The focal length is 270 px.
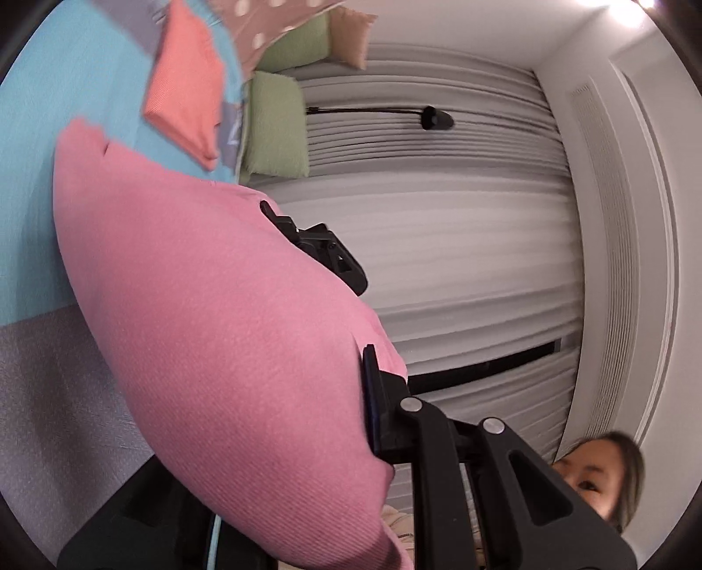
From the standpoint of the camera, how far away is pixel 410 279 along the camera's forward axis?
53.20 inches

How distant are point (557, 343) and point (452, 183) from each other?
133.2 cm

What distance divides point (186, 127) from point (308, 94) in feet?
4.12

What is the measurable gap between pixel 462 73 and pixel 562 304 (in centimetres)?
163.5

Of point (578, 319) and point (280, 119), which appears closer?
point (280, 119)

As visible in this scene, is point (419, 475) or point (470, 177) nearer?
point (419, 475)

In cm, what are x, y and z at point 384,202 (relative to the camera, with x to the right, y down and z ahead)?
(18.4, -41.5, 129.1)

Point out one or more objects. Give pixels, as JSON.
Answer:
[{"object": "turquoise-and-grey bedspread", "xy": [48, 184]}]

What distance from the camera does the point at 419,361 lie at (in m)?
1.38

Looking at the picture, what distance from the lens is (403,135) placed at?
1226mm

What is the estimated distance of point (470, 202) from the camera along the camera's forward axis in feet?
4.31

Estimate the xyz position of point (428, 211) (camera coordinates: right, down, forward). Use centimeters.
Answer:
(41.5, -38.4, 130.9)

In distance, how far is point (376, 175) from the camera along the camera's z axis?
1.26 metres

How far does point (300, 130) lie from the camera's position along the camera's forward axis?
1048 mm

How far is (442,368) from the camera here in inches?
54.49

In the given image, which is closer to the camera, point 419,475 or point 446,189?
point 419,475

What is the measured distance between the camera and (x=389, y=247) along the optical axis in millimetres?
1324

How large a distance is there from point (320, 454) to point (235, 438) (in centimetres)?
2.0
